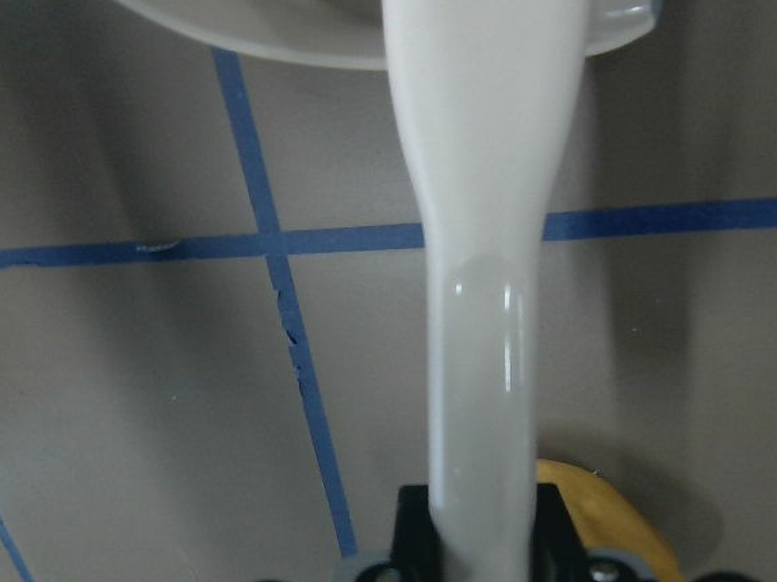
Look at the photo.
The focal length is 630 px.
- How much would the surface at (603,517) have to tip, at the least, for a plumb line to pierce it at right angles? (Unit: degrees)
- 83°
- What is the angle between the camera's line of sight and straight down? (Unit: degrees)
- 31°
